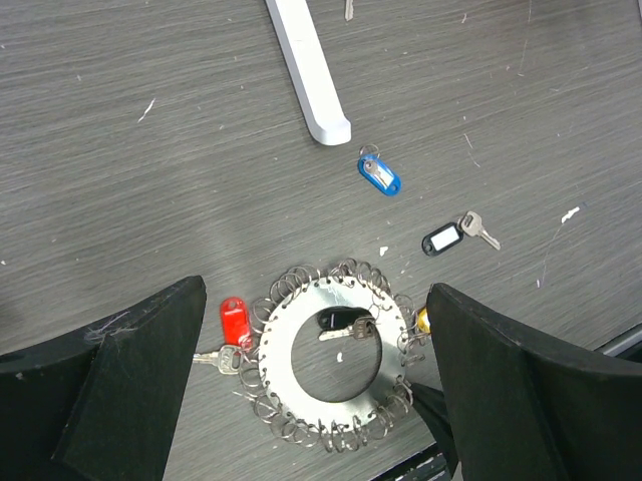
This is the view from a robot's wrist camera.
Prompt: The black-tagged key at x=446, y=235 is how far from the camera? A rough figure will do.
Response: 0.39 m

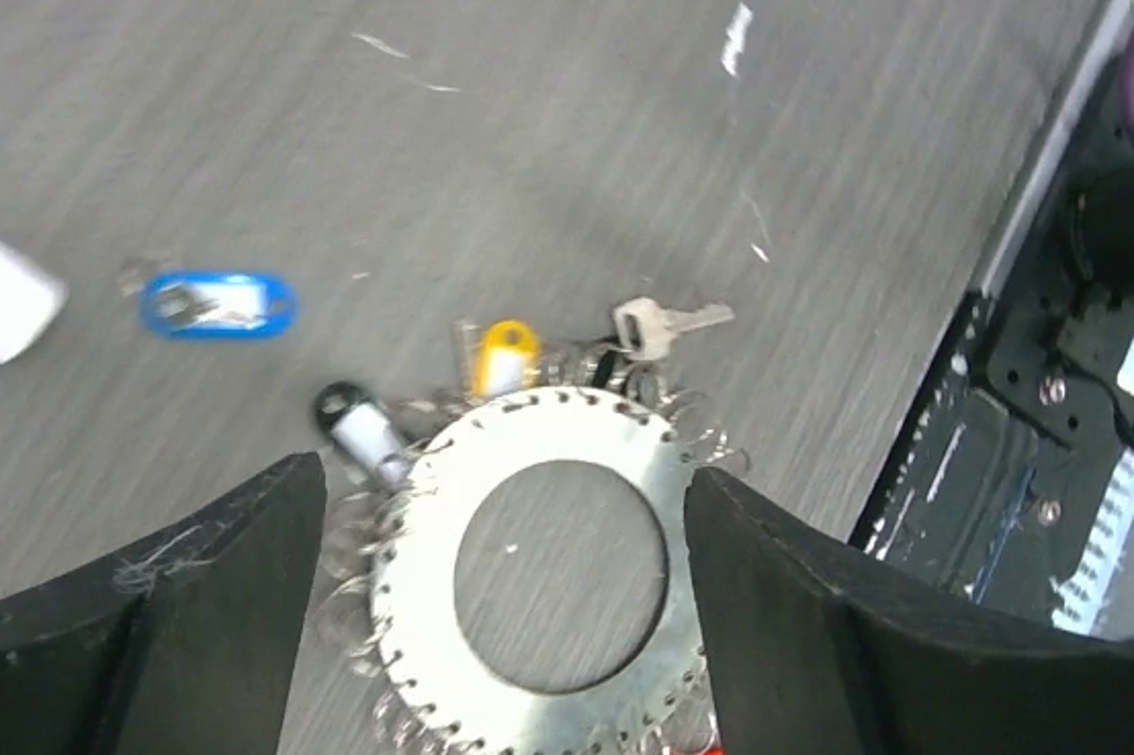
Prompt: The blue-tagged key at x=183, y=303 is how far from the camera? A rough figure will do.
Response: 0.26 m

